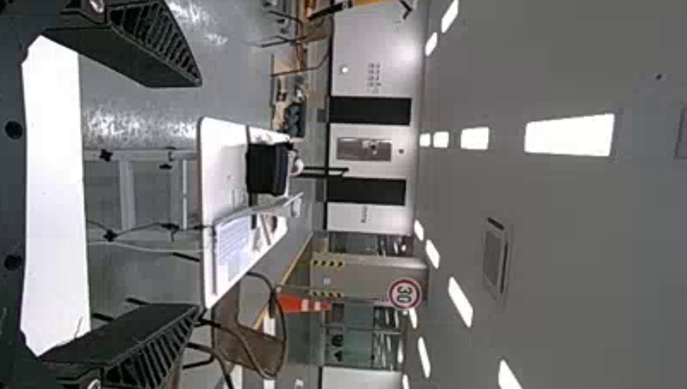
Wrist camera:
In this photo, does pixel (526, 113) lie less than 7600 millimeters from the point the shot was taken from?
Yes
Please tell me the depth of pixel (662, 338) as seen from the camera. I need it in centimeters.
191.4 centimeters
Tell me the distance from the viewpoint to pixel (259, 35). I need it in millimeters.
3944 millimeters
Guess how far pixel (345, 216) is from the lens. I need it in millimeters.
9801 millimeters
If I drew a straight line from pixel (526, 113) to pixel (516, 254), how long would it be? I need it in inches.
54.0 inches
